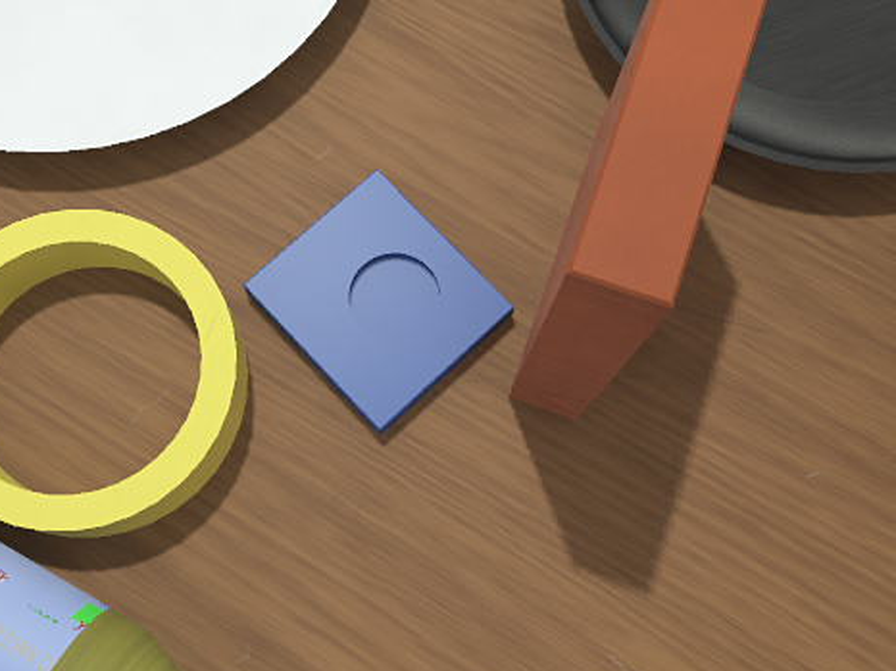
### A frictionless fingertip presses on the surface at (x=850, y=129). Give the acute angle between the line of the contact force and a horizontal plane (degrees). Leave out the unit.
65

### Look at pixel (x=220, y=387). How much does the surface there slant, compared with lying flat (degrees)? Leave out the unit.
0

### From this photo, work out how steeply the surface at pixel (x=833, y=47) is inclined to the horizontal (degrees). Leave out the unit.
0

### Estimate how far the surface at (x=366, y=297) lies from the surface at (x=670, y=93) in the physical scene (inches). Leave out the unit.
5.4

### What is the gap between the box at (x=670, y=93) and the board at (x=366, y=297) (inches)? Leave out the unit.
0.3

